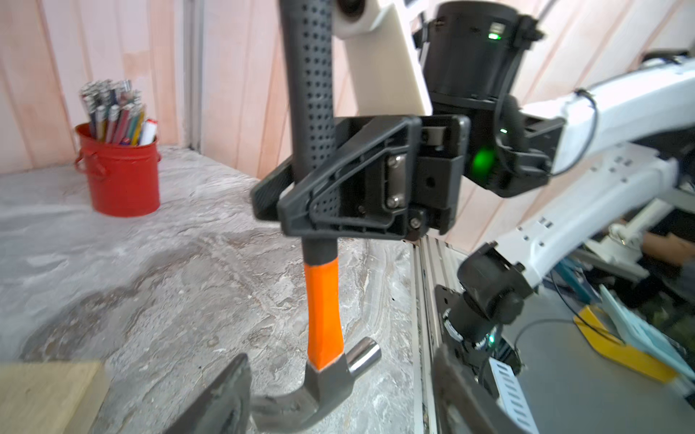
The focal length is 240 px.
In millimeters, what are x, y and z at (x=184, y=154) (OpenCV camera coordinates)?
(-406, -162, 629)

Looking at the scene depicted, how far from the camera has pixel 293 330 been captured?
0.325 metres

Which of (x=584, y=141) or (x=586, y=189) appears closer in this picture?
(x=584, y=141)

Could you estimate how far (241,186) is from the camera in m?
0.593

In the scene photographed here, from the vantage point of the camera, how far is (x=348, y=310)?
38.2 cm

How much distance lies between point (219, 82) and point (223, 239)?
17.78 inches

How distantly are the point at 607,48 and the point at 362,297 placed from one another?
2.110ft

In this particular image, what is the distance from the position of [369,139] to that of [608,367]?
0.679 metres

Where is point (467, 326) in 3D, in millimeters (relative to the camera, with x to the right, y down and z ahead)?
(199, 154, 383)

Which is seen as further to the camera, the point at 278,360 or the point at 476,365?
the point at 476,365

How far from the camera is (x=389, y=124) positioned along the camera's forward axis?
12.1 cm

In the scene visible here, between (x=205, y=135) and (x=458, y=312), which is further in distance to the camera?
(x=205, y=135)

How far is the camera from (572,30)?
0.466 meters

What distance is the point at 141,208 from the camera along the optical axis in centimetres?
39.9

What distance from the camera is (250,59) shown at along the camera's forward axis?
60.8 cm

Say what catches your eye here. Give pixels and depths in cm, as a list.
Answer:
- orange shaft (323, 315): 13.6 cm

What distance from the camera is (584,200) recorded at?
320 mm

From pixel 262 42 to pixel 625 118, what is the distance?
2.174 ft
